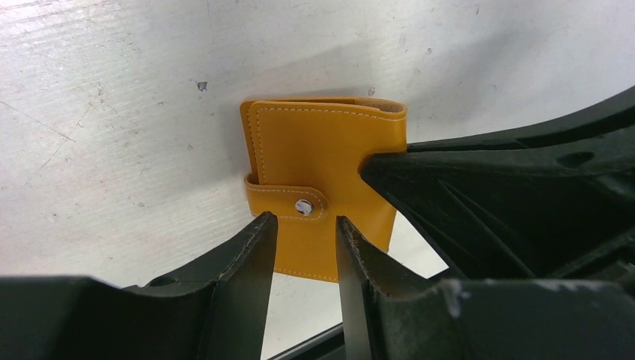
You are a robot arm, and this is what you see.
Input: What distance is the surface at (536, 313) from the camera at?
Output: about 3.1 cm
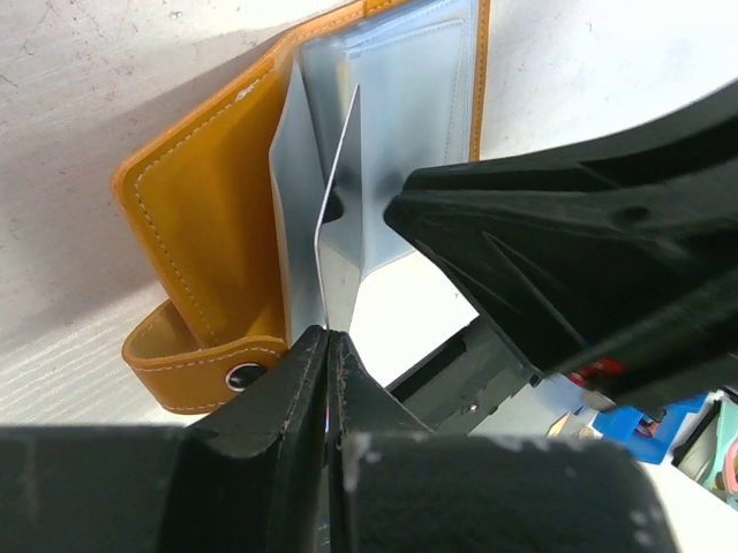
Input: What distance is the surface at (403, 385) from the camera at?
Output: about 31.9 cm
